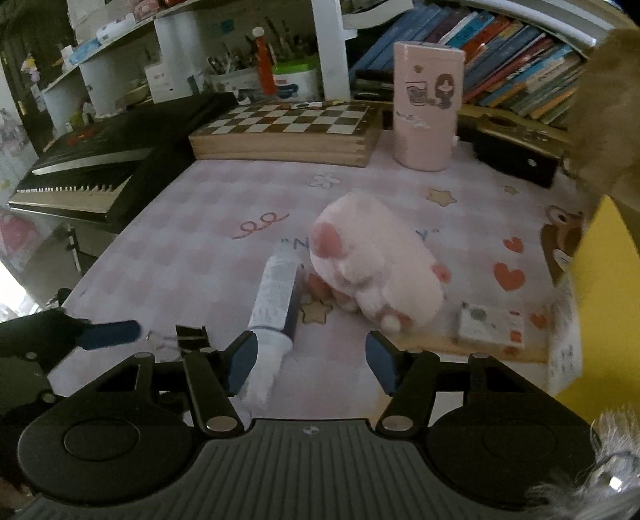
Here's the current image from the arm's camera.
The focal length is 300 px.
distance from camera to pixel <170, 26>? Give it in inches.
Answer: 18.6
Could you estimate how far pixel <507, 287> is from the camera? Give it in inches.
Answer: 8.6
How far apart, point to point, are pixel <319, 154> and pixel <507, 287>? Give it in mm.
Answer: 275
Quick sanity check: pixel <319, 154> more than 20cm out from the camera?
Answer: Yes
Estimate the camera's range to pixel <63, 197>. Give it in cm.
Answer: 47.8
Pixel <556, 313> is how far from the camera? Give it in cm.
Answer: 17.1
